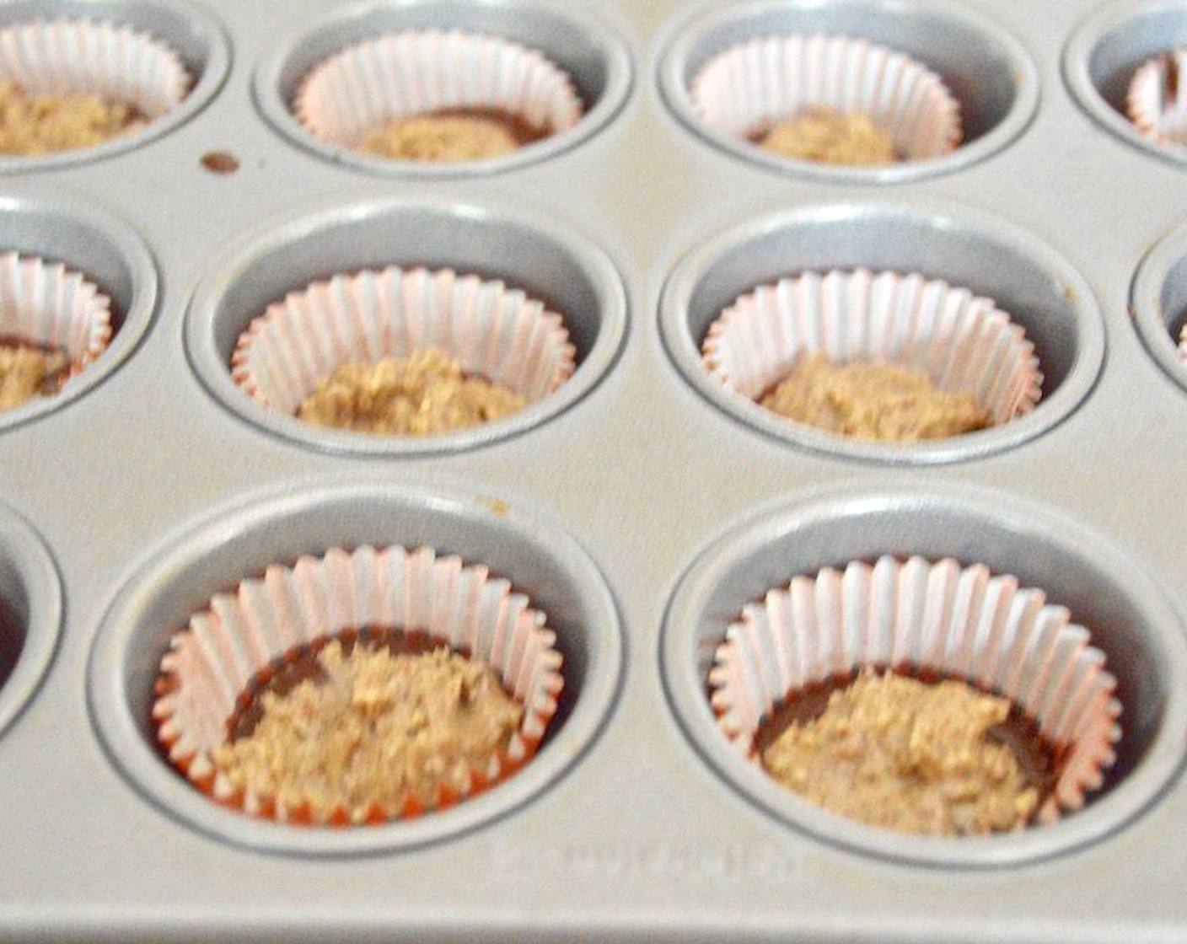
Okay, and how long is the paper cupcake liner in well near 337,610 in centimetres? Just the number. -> 4.0
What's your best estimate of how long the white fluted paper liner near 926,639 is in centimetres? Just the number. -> 3.9
